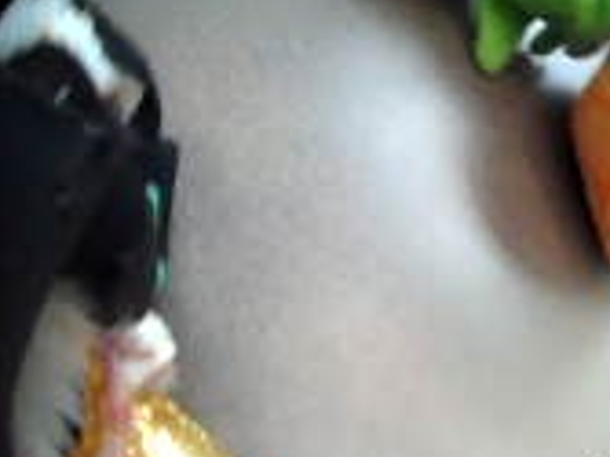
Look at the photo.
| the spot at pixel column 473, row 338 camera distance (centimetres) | 6.4 |
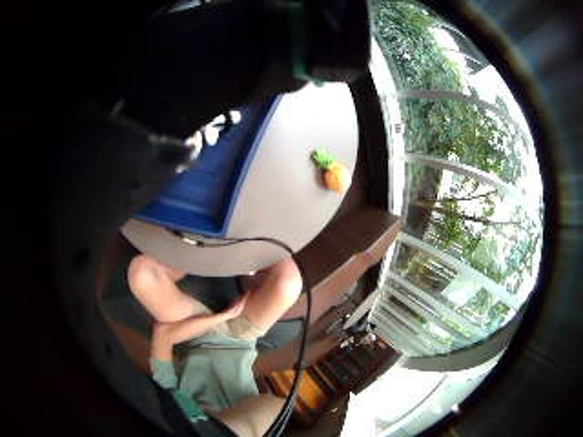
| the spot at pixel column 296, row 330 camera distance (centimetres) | 88.3 |
